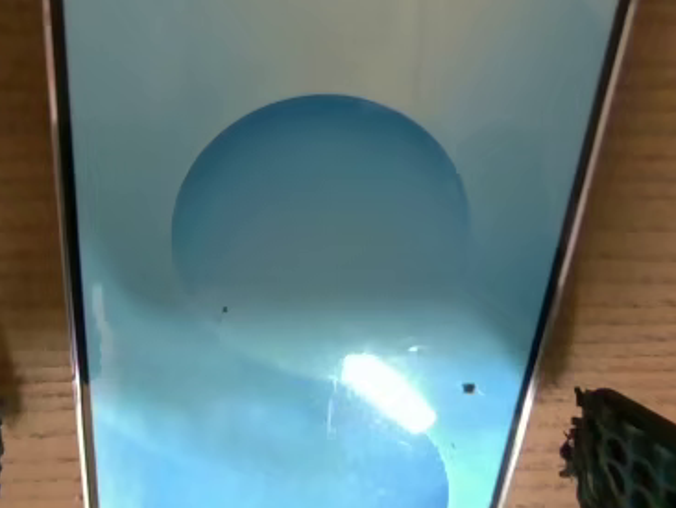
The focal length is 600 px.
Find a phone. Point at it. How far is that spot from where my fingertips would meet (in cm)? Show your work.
Where the fingertips would meet: at (277, 424), depth: about 9.5 cm
Phone: at (338, 41), depth: about 7.3 cm
Ahead = object depth - fingertip depth = 7.3 - 9.5 = -2.2 cm
Right of the fingertips: about 0.8 cm
Down from the fingertips: about -5.4 cm
Total distance = sqrt(ahead^2 + right^2 + down^2) = sqrt((-2.2)^2 + 0.8^2 + (-5.4)^2) = 5.9 cm
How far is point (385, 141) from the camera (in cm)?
7.7
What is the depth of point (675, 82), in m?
0.09
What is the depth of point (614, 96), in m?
0.09
